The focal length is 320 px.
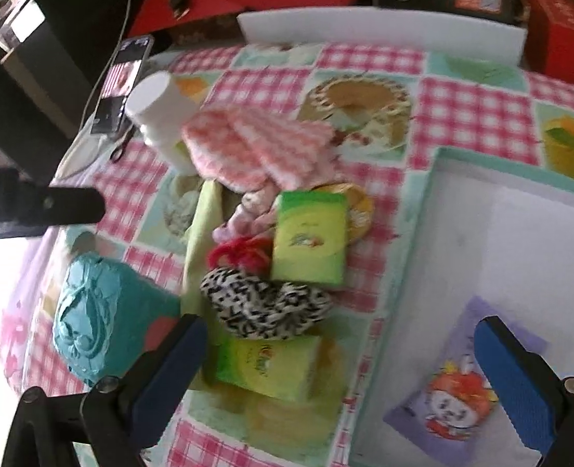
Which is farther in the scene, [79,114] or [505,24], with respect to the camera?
[79,114]

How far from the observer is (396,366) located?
7.29 inches

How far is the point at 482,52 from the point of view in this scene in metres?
0.296

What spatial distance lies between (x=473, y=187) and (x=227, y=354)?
8.70 inches

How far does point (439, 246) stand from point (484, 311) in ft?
0.194

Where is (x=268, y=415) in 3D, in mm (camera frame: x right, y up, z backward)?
(-17, -127, -199)

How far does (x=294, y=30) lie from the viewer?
1.281ft

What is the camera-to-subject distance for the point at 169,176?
1.070 feet

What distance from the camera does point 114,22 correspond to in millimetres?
491

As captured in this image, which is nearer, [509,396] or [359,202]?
[509,396]

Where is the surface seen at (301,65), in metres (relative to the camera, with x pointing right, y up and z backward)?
(0.011, 0.196, -0.339)

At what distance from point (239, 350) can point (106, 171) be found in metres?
0.305

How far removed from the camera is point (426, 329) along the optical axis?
0.621 feet

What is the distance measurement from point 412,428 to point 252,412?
110 millimetres

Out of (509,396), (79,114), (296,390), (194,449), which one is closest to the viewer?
(509,396)

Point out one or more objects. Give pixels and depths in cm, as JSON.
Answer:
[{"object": "leopard scrunchie", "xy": [264, 306], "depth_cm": 16.2}, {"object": "white board", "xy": [383, 27], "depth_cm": 33.1}, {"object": "white box lid", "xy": [566, 272], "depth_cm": 16.8}, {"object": "purple tissue pack", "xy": [446, 397], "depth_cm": 15.2}, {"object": "red scrunchie", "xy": [241, 253], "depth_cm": 20.5}, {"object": "pink-and-white towel", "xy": [259, 152], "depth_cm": 24.8}]

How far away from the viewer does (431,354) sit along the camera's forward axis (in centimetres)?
18.1

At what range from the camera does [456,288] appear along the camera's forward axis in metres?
0.194
